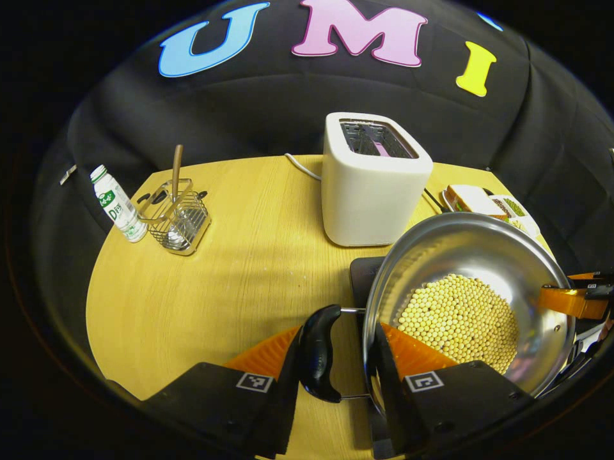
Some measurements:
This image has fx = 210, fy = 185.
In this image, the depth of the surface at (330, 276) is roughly 27.1 centimeters.
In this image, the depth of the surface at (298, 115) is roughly 48.0 centimeters.
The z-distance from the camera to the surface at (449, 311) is 15.7 centimeters.
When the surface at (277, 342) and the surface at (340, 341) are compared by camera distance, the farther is the surface at (340, 341).
